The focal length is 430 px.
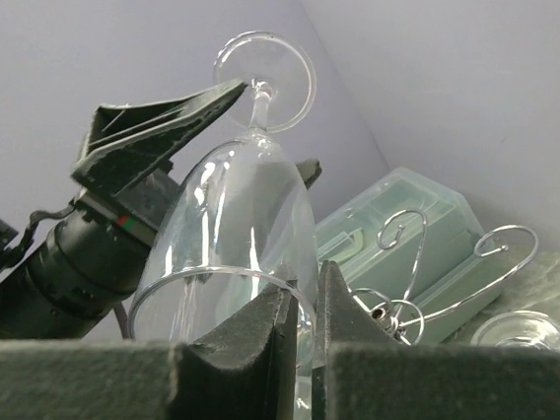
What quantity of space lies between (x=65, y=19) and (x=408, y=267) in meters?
0.63

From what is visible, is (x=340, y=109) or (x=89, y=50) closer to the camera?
(x=89, y=50)

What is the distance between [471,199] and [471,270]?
0.683ft

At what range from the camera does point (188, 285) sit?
0.416 feet

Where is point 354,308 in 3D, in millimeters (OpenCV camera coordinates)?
(17, 23, 97)

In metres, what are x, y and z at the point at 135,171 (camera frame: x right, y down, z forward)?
(-0.068, -0.018, 0.212)

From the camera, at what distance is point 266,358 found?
0.229ft

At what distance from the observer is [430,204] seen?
612mm

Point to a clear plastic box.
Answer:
[434,247]

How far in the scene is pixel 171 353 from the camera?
3.4cm

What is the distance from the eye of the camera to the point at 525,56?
511 millimetres

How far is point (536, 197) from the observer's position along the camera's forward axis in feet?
2.08

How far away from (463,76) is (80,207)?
565mm

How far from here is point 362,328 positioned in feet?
0.28

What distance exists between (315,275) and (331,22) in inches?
29.09

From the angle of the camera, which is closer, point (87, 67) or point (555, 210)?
point (555, 210)

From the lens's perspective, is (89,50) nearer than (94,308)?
No

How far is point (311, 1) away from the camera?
0.78 m
